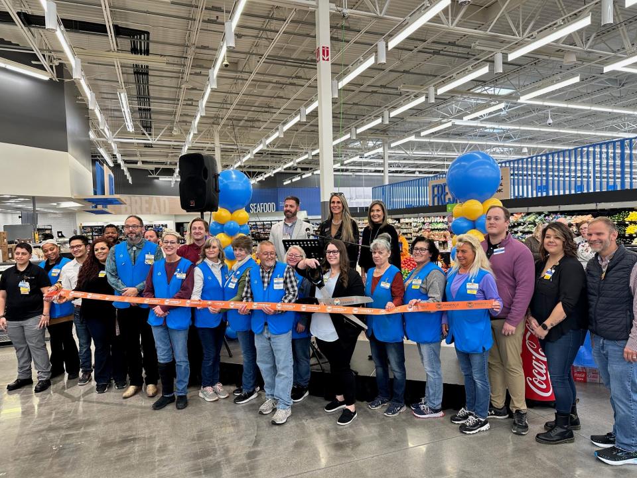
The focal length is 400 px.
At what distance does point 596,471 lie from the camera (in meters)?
2.45

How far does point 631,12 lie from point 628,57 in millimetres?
1704

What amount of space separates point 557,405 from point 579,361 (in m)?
1.33

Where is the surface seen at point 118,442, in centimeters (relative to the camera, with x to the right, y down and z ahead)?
(-150, 153, 302)

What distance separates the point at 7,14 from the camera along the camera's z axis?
28.1 ft

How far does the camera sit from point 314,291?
10.9ft

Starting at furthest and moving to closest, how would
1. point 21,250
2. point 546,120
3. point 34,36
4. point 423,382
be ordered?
point 546,120, point 34,36, point 21,250, point 423,382

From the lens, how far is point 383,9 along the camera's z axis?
7754 millimetres

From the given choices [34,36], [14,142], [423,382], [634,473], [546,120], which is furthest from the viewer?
[546,120]

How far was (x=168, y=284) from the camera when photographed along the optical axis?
353cm

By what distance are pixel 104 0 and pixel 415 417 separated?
28.7 feet

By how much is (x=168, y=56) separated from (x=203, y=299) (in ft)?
31.2

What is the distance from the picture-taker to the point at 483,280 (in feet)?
9.38

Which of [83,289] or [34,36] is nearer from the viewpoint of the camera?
[83,289]

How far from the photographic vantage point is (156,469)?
2660mm

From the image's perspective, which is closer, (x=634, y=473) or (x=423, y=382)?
(x=634, y=473)

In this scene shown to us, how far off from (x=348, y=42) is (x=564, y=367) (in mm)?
9809

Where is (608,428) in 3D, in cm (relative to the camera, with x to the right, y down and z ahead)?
(211, 138, 294)

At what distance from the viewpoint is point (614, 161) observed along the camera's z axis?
28.3 feet

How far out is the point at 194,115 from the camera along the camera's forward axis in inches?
645

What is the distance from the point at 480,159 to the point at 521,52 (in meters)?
5.52

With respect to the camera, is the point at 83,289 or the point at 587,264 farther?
the point at 83,289

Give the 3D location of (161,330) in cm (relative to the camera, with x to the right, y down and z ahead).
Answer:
(-137, 80, 352)
